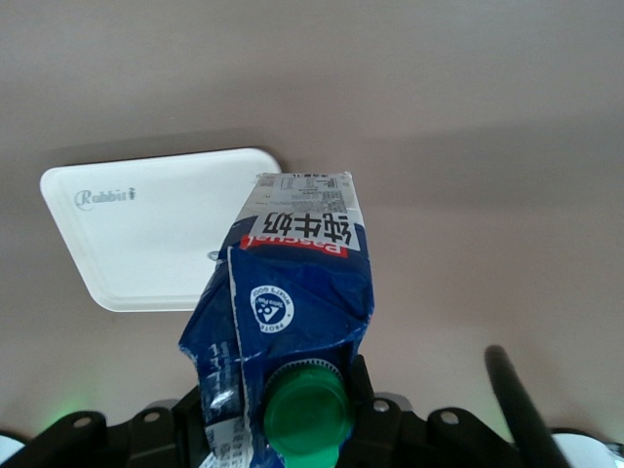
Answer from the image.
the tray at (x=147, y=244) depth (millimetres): 494
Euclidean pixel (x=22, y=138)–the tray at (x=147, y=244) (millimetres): 188
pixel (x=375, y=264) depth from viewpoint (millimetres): 475
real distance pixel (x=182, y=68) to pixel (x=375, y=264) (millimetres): 312
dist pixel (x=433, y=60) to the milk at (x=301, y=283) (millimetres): 313
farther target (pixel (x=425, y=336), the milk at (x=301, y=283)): pixel (x=425, y=336)
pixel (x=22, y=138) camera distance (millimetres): 448
